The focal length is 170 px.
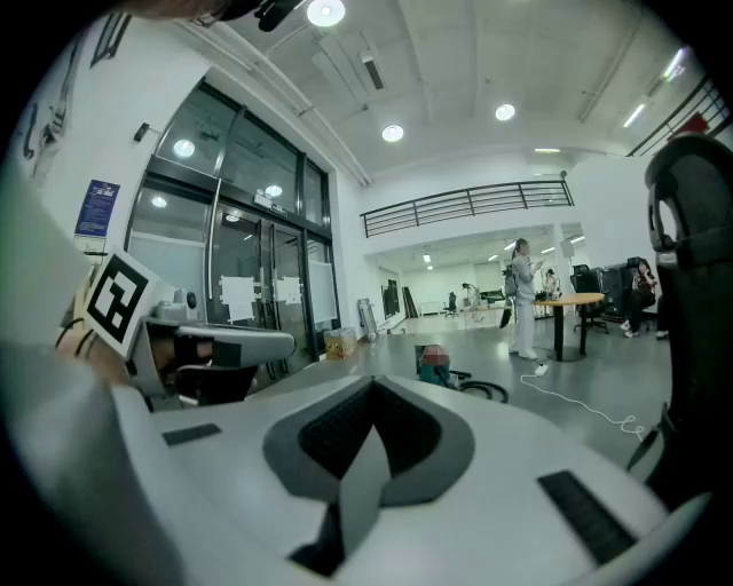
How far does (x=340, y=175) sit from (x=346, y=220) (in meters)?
1.368

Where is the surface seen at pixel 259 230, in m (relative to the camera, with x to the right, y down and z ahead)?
(-1.707, -0.888, 2.237)

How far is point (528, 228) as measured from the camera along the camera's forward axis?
11.510ft

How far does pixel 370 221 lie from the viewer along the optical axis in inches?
202.24

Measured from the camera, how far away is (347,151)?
3.745m

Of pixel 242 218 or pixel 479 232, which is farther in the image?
pixel 479 232

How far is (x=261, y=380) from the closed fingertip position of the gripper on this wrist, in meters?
2.719

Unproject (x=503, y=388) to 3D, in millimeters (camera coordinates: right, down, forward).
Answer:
(1288, 982, 1339)

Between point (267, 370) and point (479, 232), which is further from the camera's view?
point (479, 232)

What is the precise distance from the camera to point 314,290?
11.063 feet

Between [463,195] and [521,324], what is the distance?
3918 mm

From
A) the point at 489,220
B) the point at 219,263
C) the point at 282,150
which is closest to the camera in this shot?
the point at 219,263

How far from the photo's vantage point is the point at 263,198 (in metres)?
2.217

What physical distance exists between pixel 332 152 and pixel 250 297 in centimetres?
417.8

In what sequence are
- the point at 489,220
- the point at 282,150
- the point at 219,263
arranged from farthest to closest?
the point at 489,220 > the point at 282,150 > the point at 219,263

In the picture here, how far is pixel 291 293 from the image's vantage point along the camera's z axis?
9.052ft

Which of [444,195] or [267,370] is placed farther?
[444,195]

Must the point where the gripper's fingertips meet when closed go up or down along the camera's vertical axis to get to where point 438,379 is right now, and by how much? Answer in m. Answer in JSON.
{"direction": "down", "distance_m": 0.880}

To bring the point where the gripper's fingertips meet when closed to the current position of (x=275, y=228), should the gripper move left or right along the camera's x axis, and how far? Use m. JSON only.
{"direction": "left", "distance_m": 1.592}

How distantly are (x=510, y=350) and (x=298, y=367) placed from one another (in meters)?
3.369

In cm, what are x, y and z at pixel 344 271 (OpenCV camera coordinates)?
(-67.8, -41.8, 393.3)

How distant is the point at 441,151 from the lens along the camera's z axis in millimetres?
4213

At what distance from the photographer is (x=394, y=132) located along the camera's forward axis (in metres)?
3.359

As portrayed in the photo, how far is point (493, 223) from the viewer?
3.788 m

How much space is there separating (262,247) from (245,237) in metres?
0.299

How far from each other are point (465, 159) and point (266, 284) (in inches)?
241.02

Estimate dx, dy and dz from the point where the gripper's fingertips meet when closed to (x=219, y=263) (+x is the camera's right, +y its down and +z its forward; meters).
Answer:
(-1.867, -0.371, 1.572)
